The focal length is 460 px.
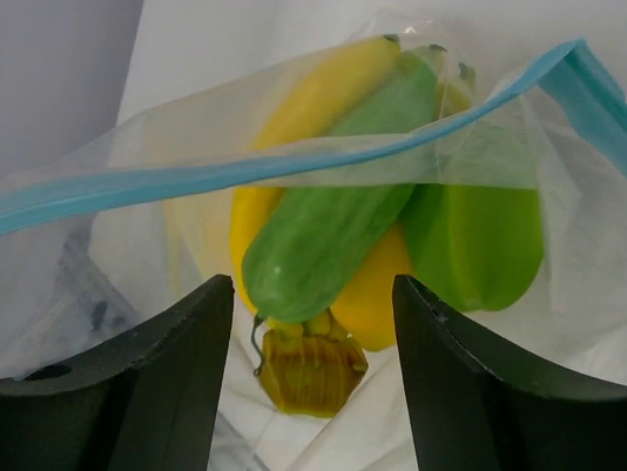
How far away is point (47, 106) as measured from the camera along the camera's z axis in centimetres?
60.1

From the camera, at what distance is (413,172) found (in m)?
0.20

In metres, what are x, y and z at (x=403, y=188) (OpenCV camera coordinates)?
(0.039, -0.020, 0.198)

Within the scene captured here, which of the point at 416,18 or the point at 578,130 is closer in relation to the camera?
the point at 578,130

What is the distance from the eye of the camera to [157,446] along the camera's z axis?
81 millimetres

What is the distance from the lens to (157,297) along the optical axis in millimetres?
509

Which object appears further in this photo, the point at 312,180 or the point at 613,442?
the point at 312,180

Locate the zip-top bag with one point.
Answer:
(125, 159)

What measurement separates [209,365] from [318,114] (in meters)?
0.12

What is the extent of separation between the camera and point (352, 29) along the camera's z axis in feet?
1.08

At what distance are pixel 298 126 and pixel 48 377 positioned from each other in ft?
0.47

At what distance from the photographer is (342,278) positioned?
0.644ft

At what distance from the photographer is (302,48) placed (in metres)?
0.36

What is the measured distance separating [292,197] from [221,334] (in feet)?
0.24

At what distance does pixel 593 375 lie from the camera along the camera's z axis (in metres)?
0.22

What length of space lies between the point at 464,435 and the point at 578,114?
0.670 ft

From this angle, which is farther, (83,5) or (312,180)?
(83,5)

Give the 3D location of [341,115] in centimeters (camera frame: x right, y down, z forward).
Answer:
(1.2, -5.1, 19.3)
